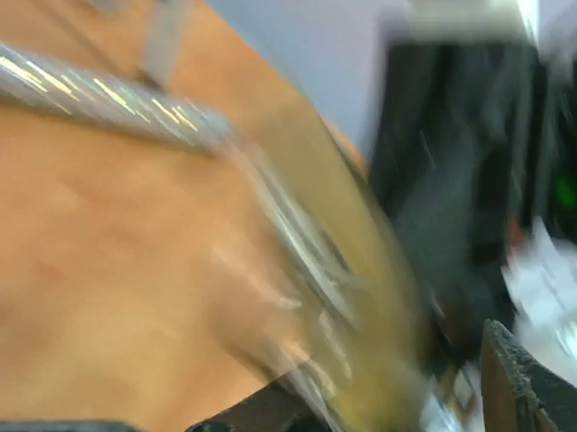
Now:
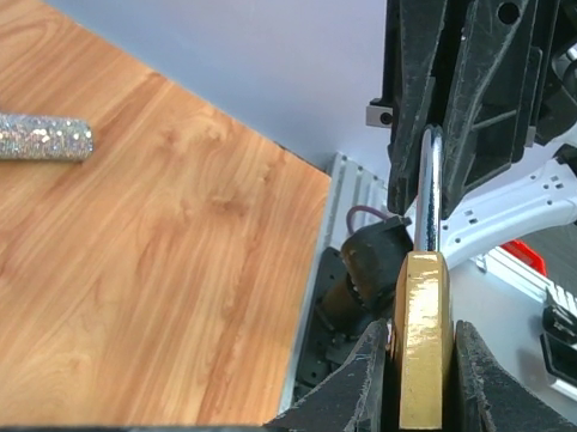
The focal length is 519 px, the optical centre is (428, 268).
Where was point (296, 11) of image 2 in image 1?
hidden
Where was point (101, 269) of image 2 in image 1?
[204, 254]
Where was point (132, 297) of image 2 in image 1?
[225, 287]
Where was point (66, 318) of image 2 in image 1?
[162, 292]
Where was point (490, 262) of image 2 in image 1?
[570, 339]
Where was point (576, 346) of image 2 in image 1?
out of view
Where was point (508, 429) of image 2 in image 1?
on the gripper
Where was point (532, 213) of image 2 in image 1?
out of view
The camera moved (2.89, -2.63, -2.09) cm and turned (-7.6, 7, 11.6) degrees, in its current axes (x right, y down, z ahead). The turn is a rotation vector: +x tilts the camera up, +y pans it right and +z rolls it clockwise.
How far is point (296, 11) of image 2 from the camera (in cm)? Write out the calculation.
In image 1: hidden, so can't triangulate
Depth by eye ~ 65.7 cm
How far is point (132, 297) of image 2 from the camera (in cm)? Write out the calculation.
In image 1: (225, 287)
Lens distortion: small
Without the rotation = (225, 287) rotated by (7.6, -7, -11.6) degrees = (150, 267)
Disparity in y = 267 - 297 = -30 px
Pixels from centre = 267 - 268 = -1 px
Depth = (focal length * move down - pixels from centre * move ahead) / disparity = (519 * (-2.63) - (-1) * (-2.09)) / (-30) = (-1364.97 - 2.09) / (-30) = -1367.06 / (-30) = 45.6 cm
